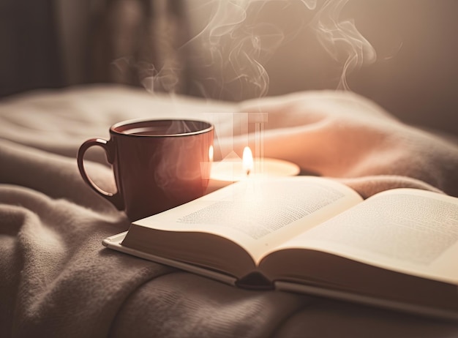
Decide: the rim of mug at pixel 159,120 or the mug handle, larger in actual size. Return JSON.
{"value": "rim of mug"}
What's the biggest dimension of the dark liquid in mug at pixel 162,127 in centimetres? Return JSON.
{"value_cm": 8.1}
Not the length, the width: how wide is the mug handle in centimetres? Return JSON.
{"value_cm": 2.8}
